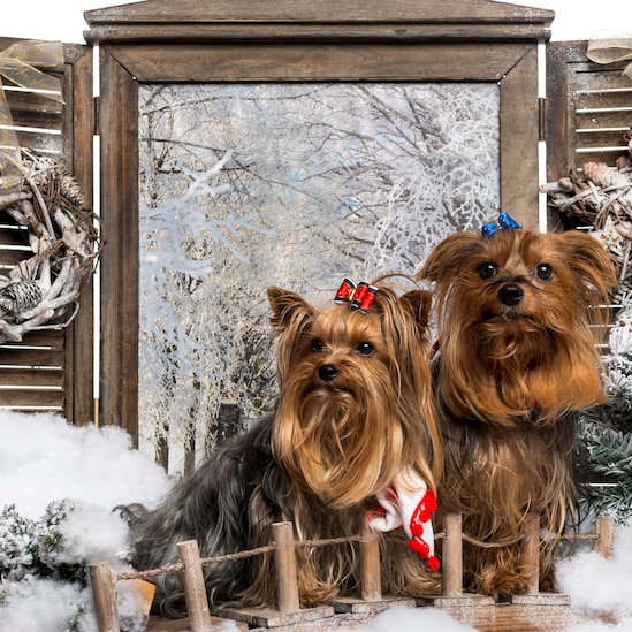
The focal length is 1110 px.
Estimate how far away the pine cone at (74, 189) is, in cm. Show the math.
Edge pixels: (62, 174), (85, 206)
Actual size: about 10.1 cm
Size in the image = sqrt((85 - 62)^2 + (206 - 174)^2) = 39 px
Distance from the camera = focal length * actual size / size in the image = 1110 * 10.1 / 39 = 287.5 cm
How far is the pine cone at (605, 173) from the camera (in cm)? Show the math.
Edge pixels: (582, 167), (627, 182)
Actual size: about 12.1 cm
Size in the image = sqrt((627 - 582)^2 + (182 - 167)^2) = 47 px
Distance from the camera = focal length * actual size / size in the image = 1110 * 12.1 / 47 = 285.8 cm
